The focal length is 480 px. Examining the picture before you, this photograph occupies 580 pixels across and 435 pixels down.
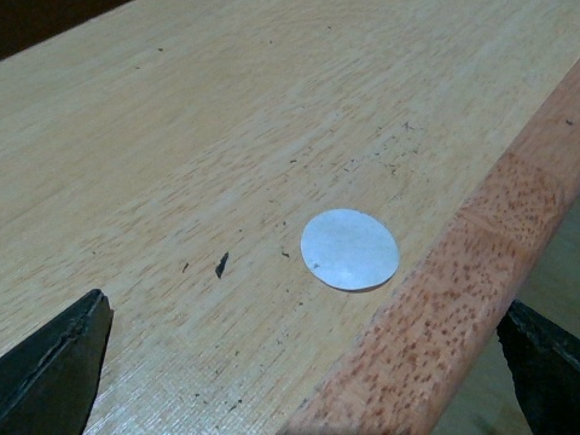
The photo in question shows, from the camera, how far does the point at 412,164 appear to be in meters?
0.141

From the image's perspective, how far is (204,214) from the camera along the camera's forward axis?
0.405 ft

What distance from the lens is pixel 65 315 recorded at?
89 mm

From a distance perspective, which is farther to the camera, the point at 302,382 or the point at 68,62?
the point at 68,62

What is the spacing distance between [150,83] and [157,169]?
39 mm

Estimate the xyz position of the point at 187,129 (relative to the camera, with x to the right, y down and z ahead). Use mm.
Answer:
(-31, -26, 142)

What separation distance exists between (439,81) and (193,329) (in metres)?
0.120

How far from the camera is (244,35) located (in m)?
0.176

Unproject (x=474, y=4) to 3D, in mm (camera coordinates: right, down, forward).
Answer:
(77, -89, 205)

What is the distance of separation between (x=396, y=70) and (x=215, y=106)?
66 mm

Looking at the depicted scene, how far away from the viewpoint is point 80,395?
88mm

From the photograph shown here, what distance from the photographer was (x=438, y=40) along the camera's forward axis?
18.5 centimetres

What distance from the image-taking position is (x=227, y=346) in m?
0.102

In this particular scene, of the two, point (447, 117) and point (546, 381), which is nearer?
point (546, 381)

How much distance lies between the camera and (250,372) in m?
0.100

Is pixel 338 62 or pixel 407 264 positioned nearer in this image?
pixel 407 264

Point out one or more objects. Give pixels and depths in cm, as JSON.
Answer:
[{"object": "round white sticker", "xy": [351, 248], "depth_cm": 12.0}]
